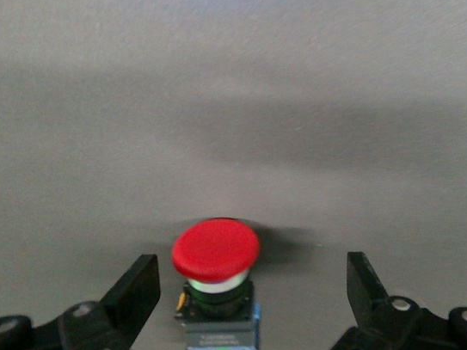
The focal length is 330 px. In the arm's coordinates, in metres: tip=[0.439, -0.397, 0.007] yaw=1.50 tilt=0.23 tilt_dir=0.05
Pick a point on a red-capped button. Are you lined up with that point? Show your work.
Red-capped button: pixel (216, 249)
Going straight down, the gripper lands at: (254, 275)
Gap right in the image ≈ -0.016 m
Gap up in the image ≈ 0.022 m
Image right, in the arm's axes = (cos(yaw), sin(yaw)) = (cos(1.50), sin(1.50)) = (0.071, 0.997)
Image up, in the arm's axes = (-sin(yaw), cos(yaw)) = (-0.997, 0.071)
Move = gap right × image right + gap up × image up = -0.016 × (0.071, 0.997) + 0.022 × (-0.997, 0.071) = (-0.023, -0.014) m
New position = tip + move = (0.439, -0.397) + (-0.023, -0.014) = (0.416, -0.411) m
Length of the move = √((-0.023)² + (-0.014)²) = 0.027 m
Lined up (within 0.02 m)? 0.027 ≥ 0.02, so no
